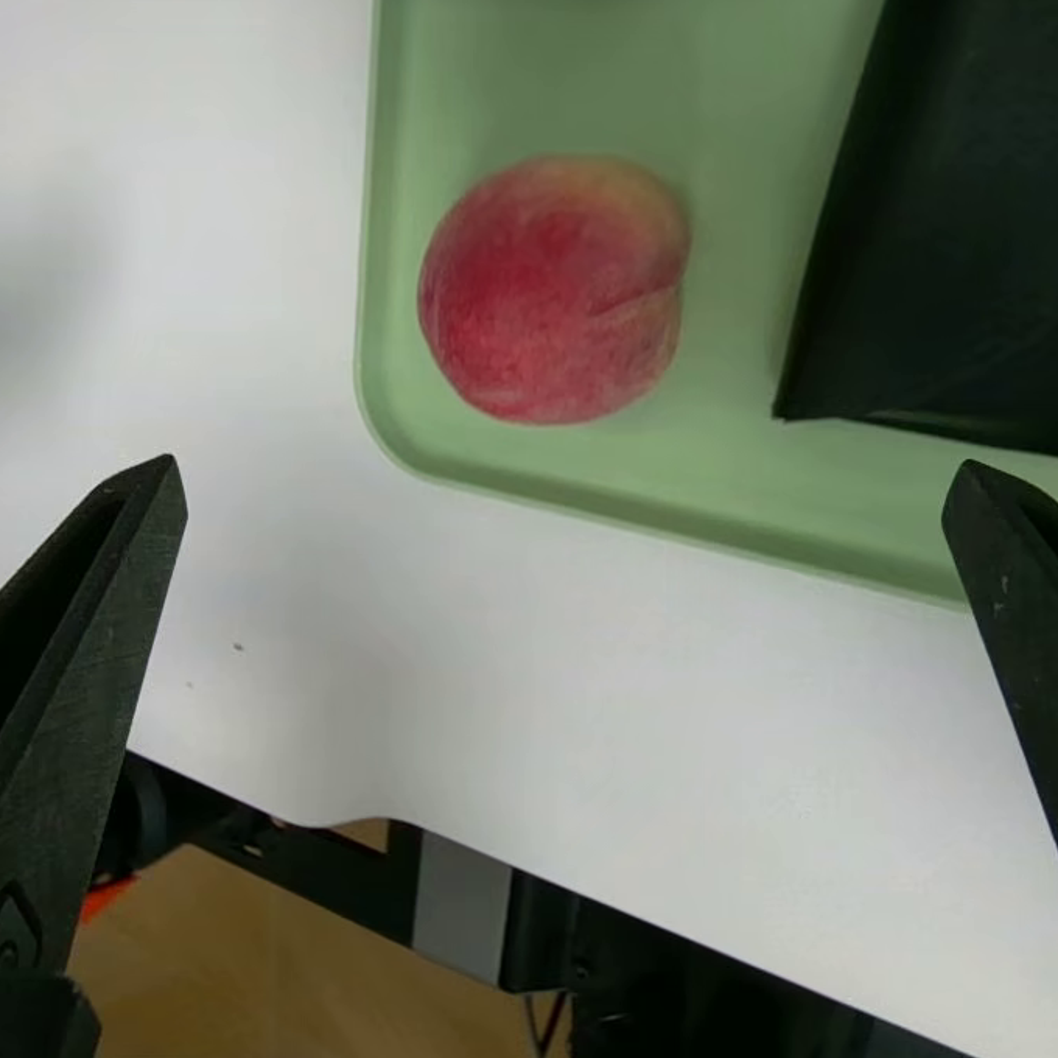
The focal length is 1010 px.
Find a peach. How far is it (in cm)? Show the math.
Position in the image: (559, 241)
Edges: (534, 422), (567, 158)
Size in the image = sqrt((567 - 534)^2 + (422 - 158)^2) = 266 px
Physical size ≈ 6.6 cm
Distance = focal length * physical size / size in the image = 1010 * 6.6 / 266 = 25.1 cm
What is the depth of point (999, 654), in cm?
10.7
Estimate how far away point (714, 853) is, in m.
0.332
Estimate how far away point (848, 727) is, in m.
0.298
